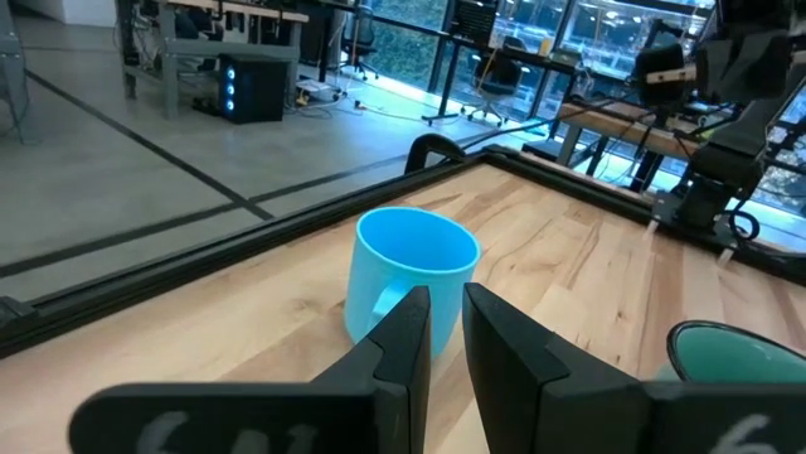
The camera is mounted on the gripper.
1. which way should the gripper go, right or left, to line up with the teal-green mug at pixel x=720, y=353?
right
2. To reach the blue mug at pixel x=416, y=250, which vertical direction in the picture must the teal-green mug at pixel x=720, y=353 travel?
up
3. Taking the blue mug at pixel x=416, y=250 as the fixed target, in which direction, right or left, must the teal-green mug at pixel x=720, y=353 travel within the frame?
left
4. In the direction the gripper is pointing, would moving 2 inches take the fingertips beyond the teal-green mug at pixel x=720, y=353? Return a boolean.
false
